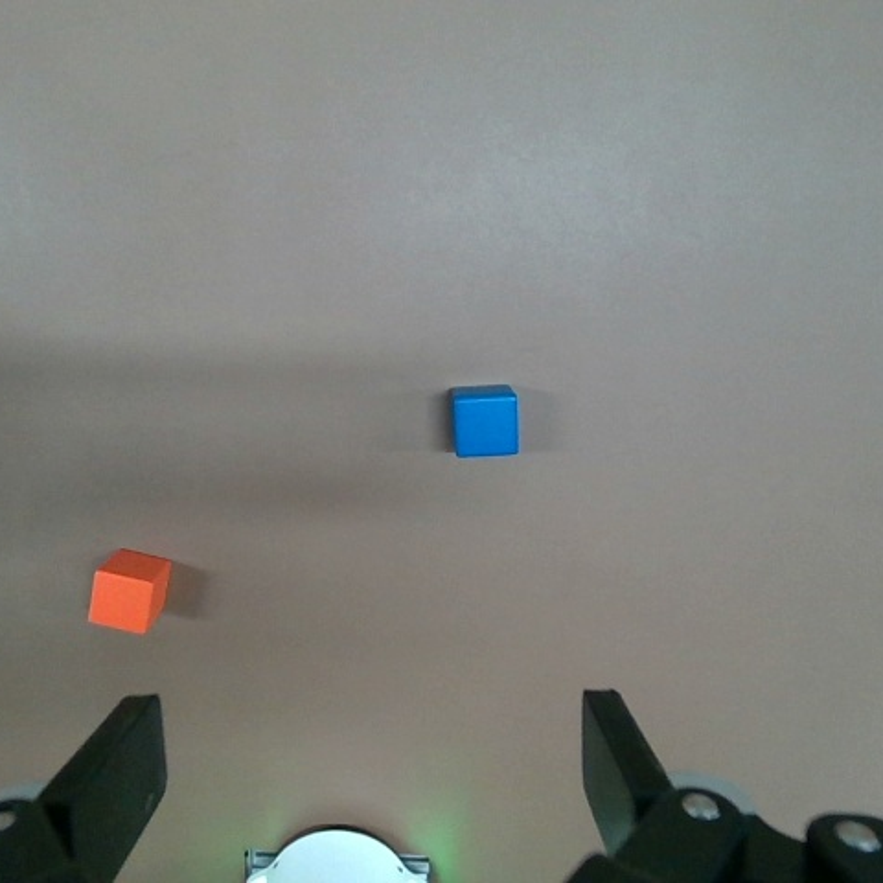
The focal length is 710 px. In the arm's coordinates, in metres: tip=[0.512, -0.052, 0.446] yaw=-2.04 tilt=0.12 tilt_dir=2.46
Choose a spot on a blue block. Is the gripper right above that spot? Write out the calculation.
Blue block: at (482, 409)
Where the gripper would land: (415, 390)
Error right in the picture ≈ 0.053 m
Error up in the picture ≈ -0.008 m
Picture right, in the arm's axes = (cos(yaw), sin(yaw)) = (cos(-2.04), sin(-2.04)) = (-0.452, -0.892)
Picture up, in the arm's axes = (-sin(yaw), cos(yaw)) = (0.892, -0.452)
Move = error right × picture right + error up × picture up = 0.053 × (-0.452, -0.892) + (-0.008) × (0.892, -0.452) = (-0.031, -0.044) m
Goal = tip + move = (0.512, -0.052) + (-0.031, -0.044) = (0.481, -0.096) m
Length of the move = √((-0.031)² + (-0.044)²) = 0.054 m
Lined up (within 0.02 m)? 0.054 ≥ 0.02, so no
